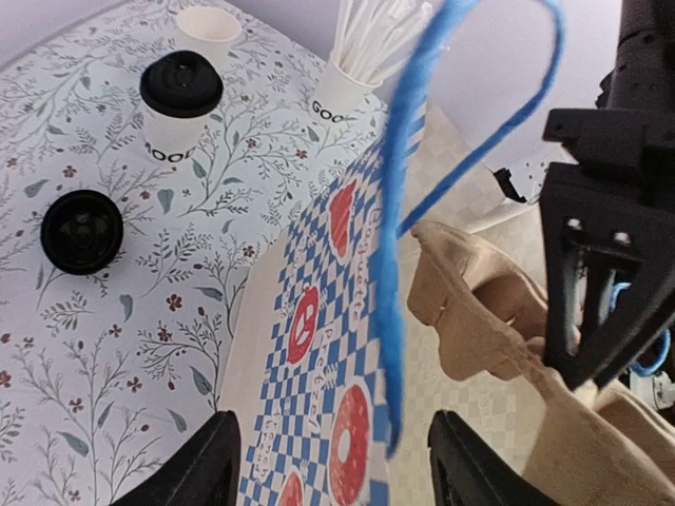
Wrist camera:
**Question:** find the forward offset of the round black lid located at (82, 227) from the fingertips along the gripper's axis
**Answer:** ~22.6 cm

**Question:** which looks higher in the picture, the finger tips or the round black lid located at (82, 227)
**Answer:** the round black lid located at (82, 227)

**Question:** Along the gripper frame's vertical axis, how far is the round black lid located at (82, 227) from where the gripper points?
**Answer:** 2.7 cm down

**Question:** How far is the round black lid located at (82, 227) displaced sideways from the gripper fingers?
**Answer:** 26.3 cm to the left

